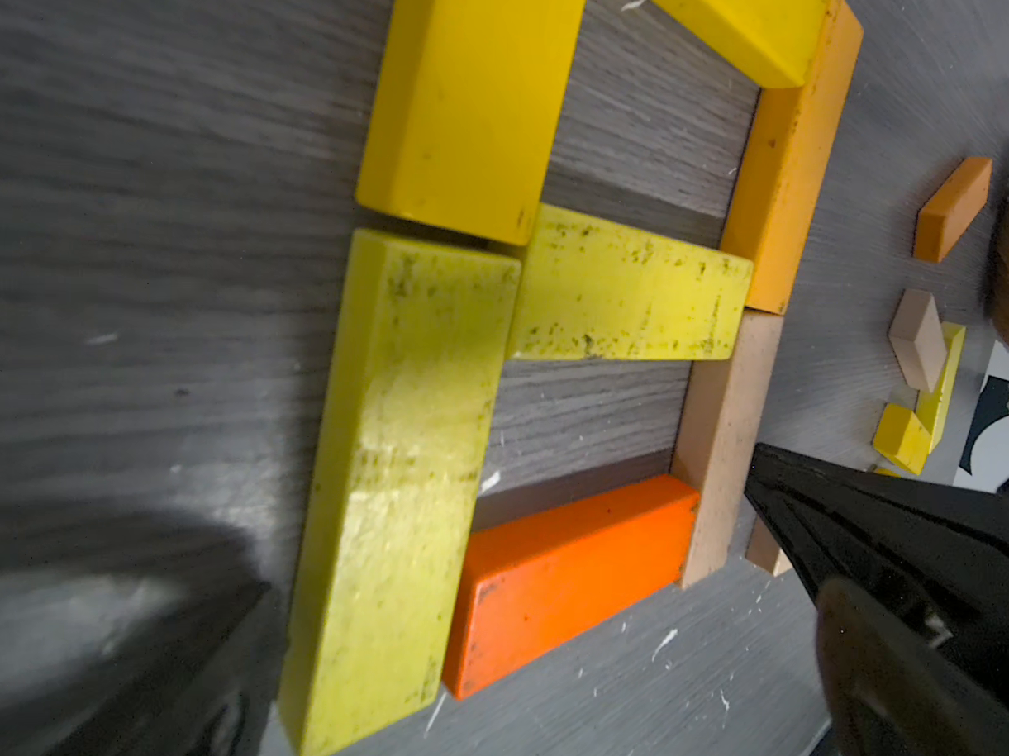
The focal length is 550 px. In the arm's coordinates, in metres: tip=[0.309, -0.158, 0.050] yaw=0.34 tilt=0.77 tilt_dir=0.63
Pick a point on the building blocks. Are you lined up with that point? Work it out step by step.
Building blocks: at (406, 444)
Spot straight below the gripper: (459, 549)
Offset right in the image ≈ -0.011 m
Offset up in the image ≈ 0.026 m
Image right, in the arm's axes = (cos(yaw), sin(yaw)) = (cos(0.34), sin(0.34)) = (0.943, 0.333)
Image up, in the arm's axes = (-sin(yaw), cos(yaw)) = (-0.333, 0.943)
Move = offset right · image right + offset up · image up = -0.011 · (0.943, 0.333) + 0.026 · (-0.333, 0.943) = (-0.019, 0.021) m
New position = tip + move = (0.309, -0.158) + (-0.019, 0.021) = (0.290, -0.137) m
Length of the move = √((-0.019)² + 0.021²) = 0.028 m
Lined up (within 0.02 m)? 0.028 ≥ 0.02, so no
